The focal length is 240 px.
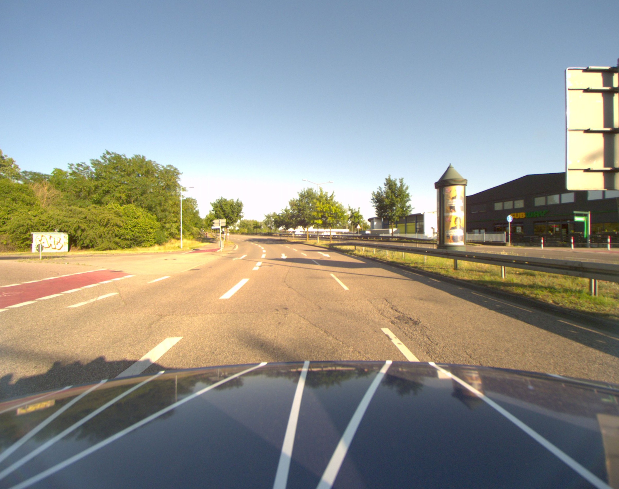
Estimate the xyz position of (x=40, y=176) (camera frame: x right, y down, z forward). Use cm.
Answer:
(-5942, -1497, 5265)

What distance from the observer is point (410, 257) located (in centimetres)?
1347

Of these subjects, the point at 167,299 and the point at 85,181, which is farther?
the point at 85,181

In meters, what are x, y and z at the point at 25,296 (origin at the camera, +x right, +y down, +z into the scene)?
(-8.56, 1.57, 7.26)

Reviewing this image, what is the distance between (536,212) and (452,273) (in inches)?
1179

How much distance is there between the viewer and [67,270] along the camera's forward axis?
1270cm

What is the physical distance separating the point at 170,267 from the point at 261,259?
575 centimetres

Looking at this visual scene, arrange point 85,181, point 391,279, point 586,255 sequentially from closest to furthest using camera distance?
point 391,279 < point 586,255 < point 85,181

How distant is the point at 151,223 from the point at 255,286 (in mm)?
29861

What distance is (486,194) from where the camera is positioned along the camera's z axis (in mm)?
34204

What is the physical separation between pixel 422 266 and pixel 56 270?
60.7ft

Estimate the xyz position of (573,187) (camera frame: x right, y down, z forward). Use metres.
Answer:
(6.47, -1.39, 5.98)

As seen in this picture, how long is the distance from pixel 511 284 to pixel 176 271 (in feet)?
44.2

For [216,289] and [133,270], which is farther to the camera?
[133,270]

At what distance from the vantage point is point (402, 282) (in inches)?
325

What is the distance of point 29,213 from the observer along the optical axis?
90.3 ft

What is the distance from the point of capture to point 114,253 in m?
25.1

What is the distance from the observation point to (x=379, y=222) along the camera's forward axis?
63.2 m

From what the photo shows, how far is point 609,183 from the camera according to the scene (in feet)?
19.8

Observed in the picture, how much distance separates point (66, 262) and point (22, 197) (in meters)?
22.6

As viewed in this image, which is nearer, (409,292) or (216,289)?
(409,292)

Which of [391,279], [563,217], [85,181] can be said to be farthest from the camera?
[85,181]

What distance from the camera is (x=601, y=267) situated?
8673mm
